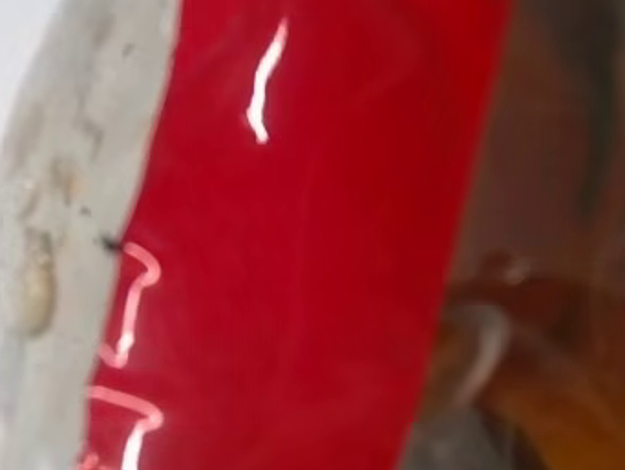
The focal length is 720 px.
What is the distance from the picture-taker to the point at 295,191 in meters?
0.13

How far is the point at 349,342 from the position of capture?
0.405ft

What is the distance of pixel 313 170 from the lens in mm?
128

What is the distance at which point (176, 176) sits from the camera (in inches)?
5.12

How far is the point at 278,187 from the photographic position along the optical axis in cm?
12.7

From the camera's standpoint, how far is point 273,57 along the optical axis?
131 millimetres

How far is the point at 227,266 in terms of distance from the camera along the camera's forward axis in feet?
0.40

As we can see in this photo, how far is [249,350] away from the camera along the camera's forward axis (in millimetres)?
119

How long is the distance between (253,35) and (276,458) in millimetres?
75

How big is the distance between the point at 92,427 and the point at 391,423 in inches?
2.02

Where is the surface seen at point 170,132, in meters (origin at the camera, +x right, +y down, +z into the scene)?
(-0.026, -0.019, 0.133)

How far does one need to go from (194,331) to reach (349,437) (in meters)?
0.03

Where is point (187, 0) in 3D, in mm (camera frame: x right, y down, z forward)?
(-24, -44, 139)

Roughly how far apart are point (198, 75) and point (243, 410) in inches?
2.41
